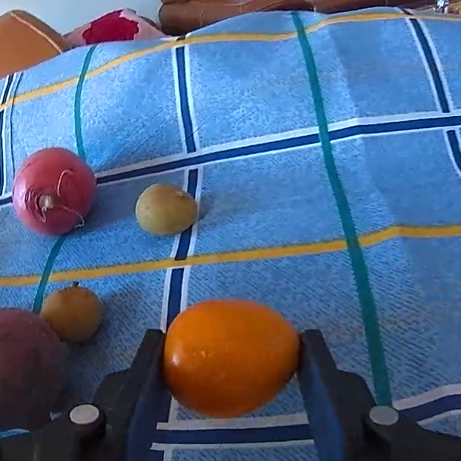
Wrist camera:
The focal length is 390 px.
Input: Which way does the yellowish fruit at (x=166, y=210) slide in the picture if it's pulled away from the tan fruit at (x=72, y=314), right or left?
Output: right
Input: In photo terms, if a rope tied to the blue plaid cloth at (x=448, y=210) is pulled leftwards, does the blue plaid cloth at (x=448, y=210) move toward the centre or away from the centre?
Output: toward the centre
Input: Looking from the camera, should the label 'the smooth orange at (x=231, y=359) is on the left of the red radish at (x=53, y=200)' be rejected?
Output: yes
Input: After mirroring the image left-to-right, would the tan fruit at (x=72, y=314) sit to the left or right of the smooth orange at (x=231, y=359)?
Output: right
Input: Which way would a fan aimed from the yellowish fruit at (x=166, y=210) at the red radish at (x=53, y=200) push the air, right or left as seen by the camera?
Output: left
